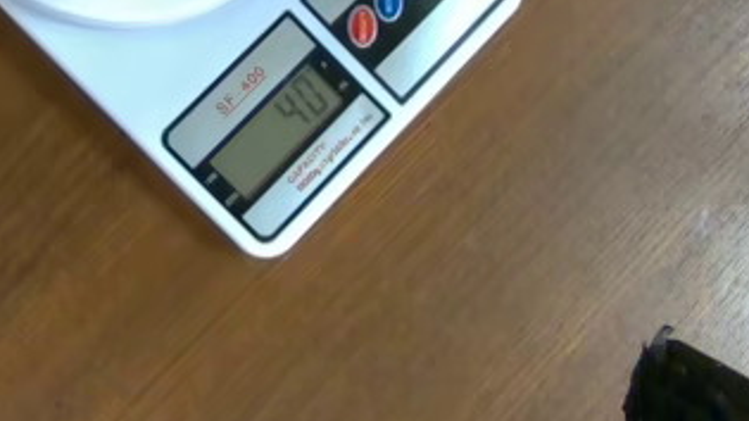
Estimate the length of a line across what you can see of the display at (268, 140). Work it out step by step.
Physical span ≈ 5.1 cm
Edges: (228, 181), (326, 83)
Apparent span = sqrt((326 - 228)^2 + (181 - 83)^2) = 139 px
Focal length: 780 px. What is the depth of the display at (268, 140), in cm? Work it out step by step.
Depth = focal length * physical span / apparent span = 780 * 5.1 / 139 = 28.6 cm
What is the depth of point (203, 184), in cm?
27.9
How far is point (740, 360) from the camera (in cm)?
30.1
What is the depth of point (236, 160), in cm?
28.2
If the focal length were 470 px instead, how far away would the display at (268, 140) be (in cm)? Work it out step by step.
Depth = focal length * physical span / apparent span = 470 * 5.1 / 139 = 17.2 cm
